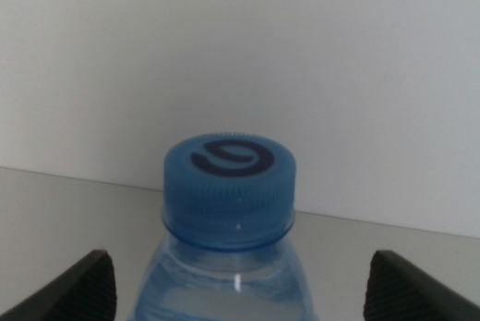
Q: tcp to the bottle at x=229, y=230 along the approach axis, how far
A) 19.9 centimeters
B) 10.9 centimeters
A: A)
